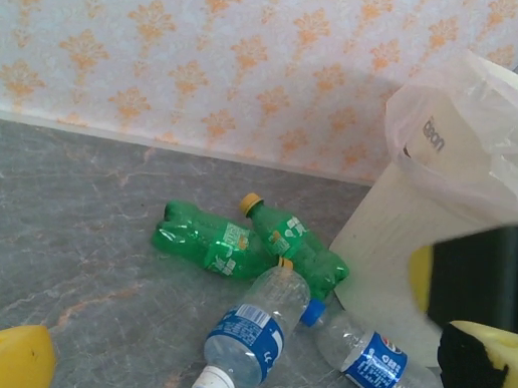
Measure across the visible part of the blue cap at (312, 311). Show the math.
Actual size ≈ 3.1 cm
Edges: (304, 323), (321, 301)
Size in pixels = √((321 - 304)² + (323 - 301)²) = 28 px
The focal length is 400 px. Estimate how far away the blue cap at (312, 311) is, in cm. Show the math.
Distance from the camera = focal length · actual size / size in pixels = 400 · 3.1 / 28 = 44.3 cm
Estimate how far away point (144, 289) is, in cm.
40.8
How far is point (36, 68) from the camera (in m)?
0.506
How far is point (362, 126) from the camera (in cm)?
71.6
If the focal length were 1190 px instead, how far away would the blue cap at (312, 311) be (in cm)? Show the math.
Distance from the camera = focal length · actual size / size in pixels = 1190 · 3.1 / 28 = 131.8 cm
